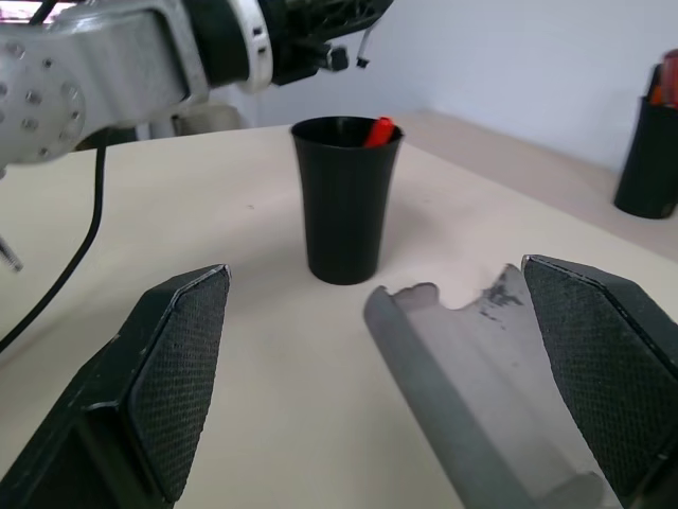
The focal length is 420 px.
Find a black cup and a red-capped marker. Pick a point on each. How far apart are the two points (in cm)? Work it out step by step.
Black cup: pixel (653, 137), depth ≈ 41.5 cm
Red-capped marker: pixel (382, 129), depth ≈ 25.1 cm
Gap across the image ≈ 29.3 cm
Depth gap = 41.5 - 25.1 = 16.4 cm
Distance = sqrt(gap across the image^2 + depth gap^2) = sqrt(29.3^2 + 16.4^2) = 33.6 cm
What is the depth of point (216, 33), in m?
0.199
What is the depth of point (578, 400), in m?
0.078
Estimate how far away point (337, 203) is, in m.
0.280
